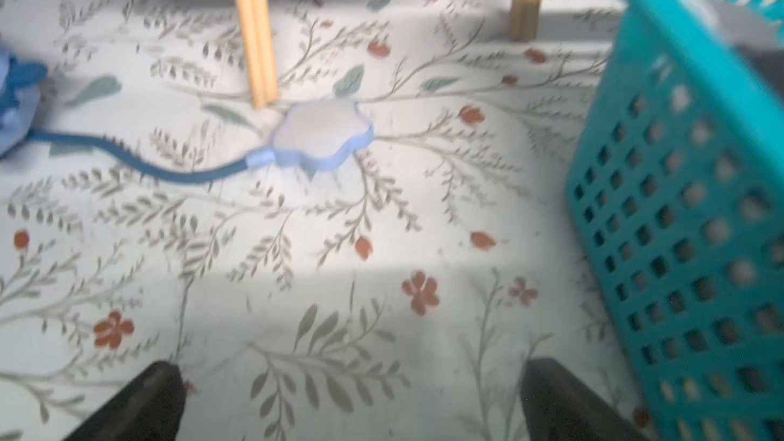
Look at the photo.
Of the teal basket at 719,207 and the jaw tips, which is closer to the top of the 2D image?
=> the teal basket at 719,207
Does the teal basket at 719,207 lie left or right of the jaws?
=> right
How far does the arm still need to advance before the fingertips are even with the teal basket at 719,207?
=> 0.7in
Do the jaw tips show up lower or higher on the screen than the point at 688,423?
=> higher
